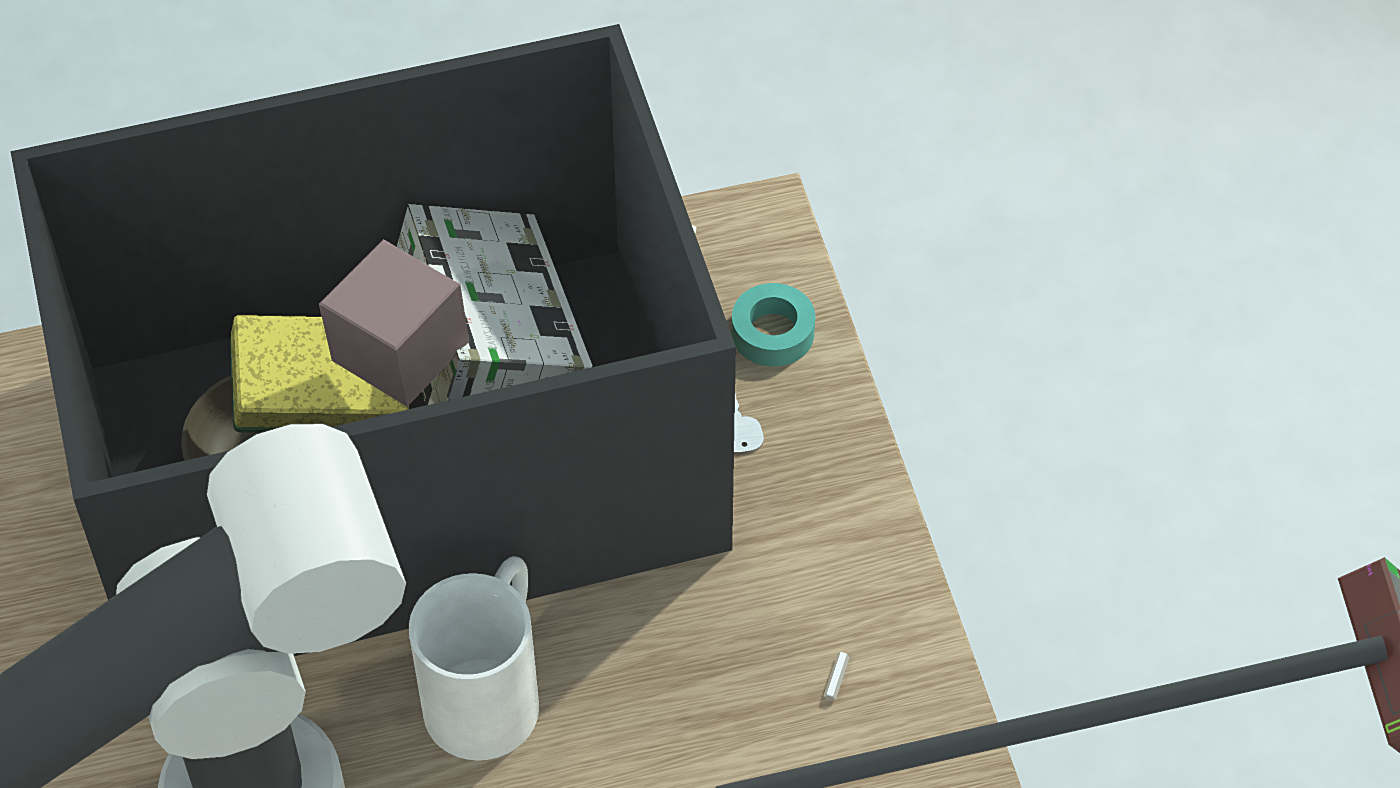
The direct distance between the spot at [677, 280] and the block at [394, 322] works out to 18 cm.
The camera is separated from the block at [394, 322] by 161 cm.
Looking through the camera, the mug at [476, 642] is about 168 cm away.
The spot at [111, 648] lies at a distance from the mug at [476, 642] of about 31 cm.
Relative to the camera, the spot at [95, 240] sits at a depth of 172 cm.
In this image, the depth of the spot at [677, 280] is roughly 166 cm.
Of the pair the spot at [186, 92] and the spot at [296, 482], the one farther out is the spot at [186, 92].
A string stretched from the spot at [811, 287] to the spot at [95, 240] would measure 48 cm.
